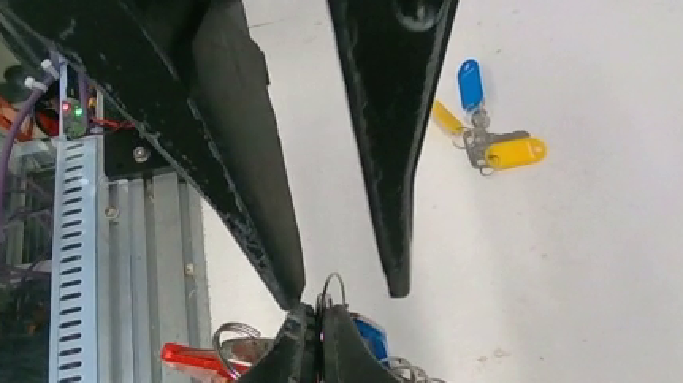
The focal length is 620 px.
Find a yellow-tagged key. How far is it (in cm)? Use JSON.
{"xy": [520, 152], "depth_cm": 48.5}
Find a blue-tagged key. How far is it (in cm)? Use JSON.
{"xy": [471, 83], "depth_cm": 50.9}
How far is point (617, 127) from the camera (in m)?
0.49
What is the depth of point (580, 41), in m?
0.53
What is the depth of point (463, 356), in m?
0.43
